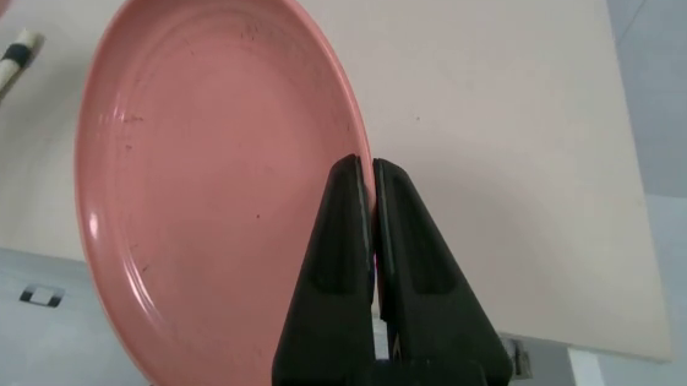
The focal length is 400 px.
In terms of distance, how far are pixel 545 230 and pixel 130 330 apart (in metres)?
0.287

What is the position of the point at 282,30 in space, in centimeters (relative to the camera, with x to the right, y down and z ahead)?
(-2.1, -5.5, 13.4)

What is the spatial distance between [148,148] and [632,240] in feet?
1.100

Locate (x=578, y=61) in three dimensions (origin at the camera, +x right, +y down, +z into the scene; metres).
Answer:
(0.237, -0.132, 0.400)

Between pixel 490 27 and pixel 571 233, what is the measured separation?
0.253 metres

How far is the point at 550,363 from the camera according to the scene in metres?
0.319

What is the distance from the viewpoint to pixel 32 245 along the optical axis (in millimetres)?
343

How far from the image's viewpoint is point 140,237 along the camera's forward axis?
7.41 inches

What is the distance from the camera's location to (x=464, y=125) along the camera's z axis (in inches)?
14.61

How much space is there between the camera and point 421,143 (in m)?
0.364

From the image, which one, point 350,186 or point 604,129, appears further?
point 604,129

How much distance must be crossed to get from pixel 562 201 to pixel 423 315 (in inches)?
11.62

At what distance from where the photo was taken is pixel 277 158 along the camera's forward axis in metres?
0.148

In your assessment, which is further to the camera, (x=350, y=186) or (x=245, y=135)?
(x=245, y=135)

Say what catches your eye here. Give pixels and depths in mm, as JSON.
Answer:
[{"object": "plate", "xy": [218, 195], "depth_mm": 165}]

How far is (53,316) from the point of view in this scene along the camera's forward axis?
1135 millimetres

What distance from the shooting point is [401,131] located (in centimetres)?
37.4

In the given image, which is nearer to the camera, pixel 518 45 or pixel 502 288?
pixel 502 288
